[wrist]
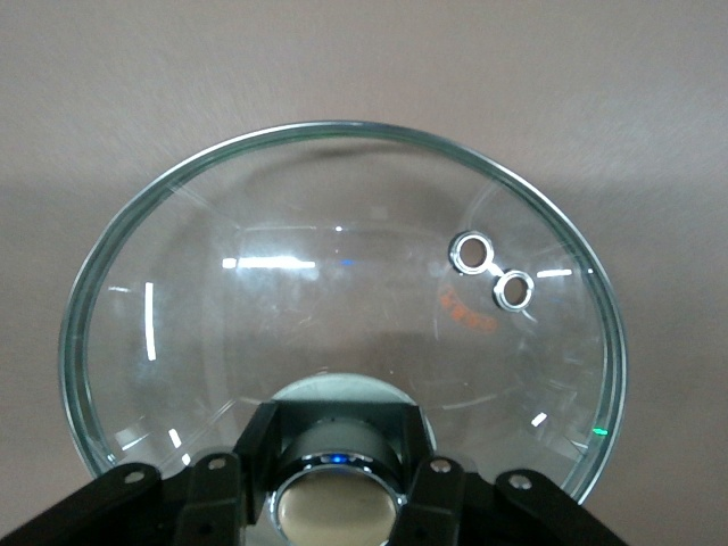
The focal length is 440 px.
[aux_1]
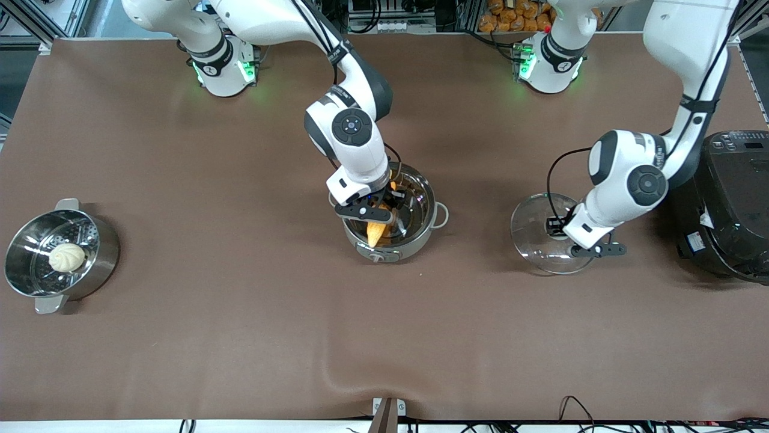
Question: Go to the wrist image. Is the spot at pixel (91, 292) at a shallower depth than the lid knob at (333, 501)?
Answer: No

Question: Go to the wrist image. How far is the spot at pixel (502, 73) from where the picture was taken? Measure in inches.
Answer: 8 in

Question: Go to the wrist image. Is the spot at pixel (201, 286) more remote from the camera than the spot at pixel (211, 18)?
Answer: Yes

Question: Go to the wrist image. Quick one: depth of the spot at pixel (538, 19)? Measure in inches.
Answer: 7 in

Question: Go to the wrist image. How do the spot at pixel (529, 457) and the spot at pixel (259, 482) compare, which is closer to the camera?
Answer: The spot at pixel (259, 482)

